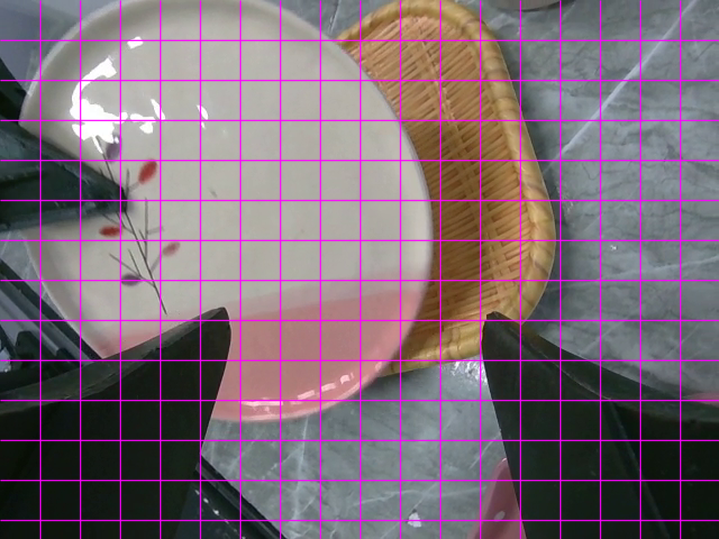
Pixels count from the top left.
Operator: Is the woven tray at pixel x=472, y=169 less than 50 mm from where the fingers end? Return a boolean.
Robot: False
